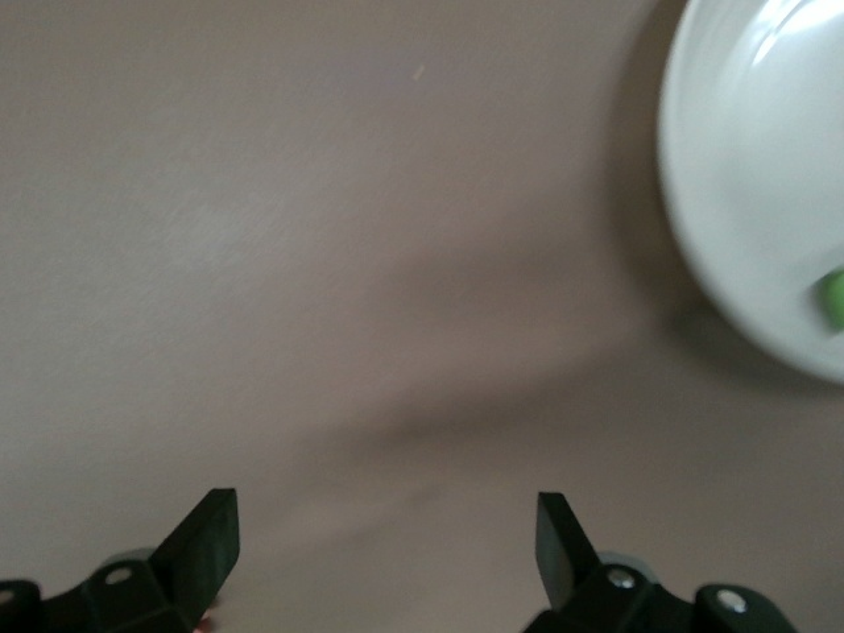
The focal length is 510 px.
### how far do I still have to push forward to be even with the beige plate located at x=737, y=199
No need to be exact. Reply in plain English.
Around 5 centimeters to go.

### The beige plate located at x=737, y=199 — how much sideways and how much up or down to line up? No need to be exact. Reply in plain English.
Translate 13 centimeters right and 10 centimeters up.

